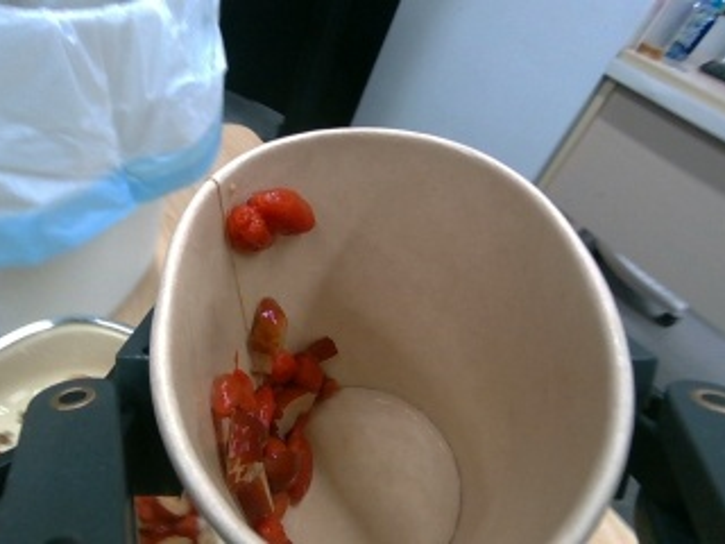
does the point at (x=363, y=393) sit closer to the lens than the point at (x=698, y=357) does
yes
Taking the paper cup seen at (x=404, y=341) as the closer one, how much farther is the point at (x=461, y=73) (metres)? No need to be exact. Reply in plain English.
Relative to the paper cup seen at (x=404, y=341), the point at (x=461, y=73) is further back by 1.4 metres.
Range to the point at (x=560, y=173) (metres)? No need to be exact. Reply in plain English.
The point at (x=560, y=173) has a depth from the camera of 1.5 metres.
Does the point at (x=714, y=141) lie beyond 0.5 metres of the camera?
yes
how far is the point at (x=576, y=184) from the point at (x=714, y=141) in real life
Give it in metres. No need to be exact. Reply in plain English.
The direct distance between the point at (x=714, y=141) and the point at (x=576, y=184) works out to 0.3 metres.
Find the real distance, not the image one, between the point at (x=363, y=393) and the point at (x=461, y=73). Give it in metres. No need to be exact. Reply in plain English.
The straight-line distance between the point at (x=363, y=393) and the point at (x=461, y=73) is 1.6 metres.
